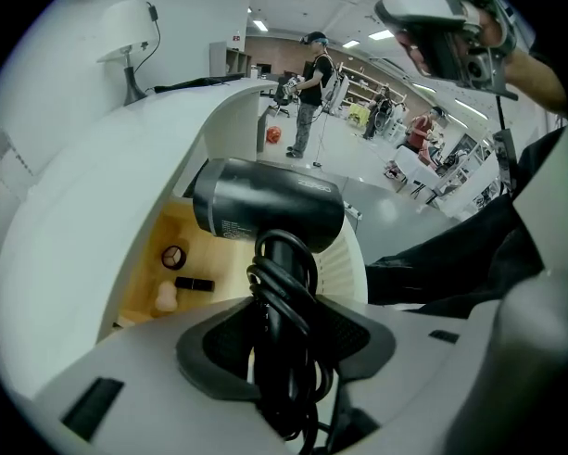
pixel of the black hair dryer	<265, 209>
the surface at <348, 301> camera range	4 inches
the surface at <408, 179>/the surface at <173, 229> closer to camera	The surface at <173, 229>
